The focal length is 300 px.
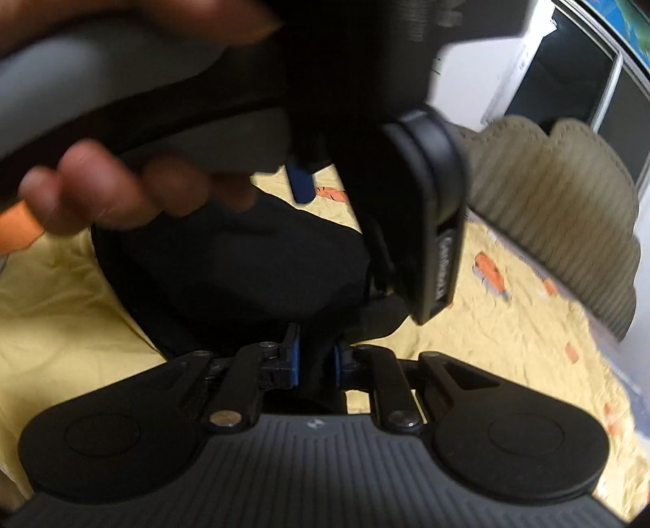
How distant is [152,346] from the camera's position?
15.9 cm

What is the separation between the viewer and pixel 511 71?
3.435ft

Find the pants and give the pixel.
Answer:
(244,268)

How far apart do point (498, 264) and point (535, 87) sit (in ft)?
3.836

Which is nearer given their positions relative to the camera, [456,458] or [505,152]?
[456,458]

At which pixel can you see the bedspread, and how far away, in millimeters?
[508,345], 360 millimeters

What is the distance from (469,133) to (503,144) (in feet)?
0.584

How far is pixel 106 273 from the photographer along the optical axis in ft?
0.565

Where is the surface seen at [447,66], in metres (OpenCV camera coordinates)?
(0.615, -0.935, 1.122)

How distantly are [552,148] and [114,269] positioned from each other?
166.0 cm

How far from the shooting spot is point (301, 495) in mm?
37

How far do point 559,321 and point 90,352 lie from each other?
851mm

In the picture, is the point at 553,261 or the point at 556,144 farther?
the point at 553,261

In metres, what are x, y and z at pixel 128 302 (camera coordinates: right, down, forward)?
(-0.125, 0.026, 0.171)

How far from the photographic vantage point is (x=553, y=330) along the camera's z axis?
49.2 centimetres

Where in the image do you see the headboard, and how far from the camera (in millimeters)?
(561, 203), 1156 millimeters

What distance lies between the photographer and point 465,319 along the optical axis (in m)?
0.360

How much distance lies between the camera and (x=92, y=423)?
4.4 centimetres

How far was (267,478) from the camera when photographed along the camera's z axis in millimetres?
41

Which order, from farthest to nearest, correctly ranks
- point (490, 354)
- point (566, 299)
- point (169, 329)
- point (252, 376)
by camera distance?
point (566, 299)
point (490, 354)
point (169, 329)
point (252, 376)
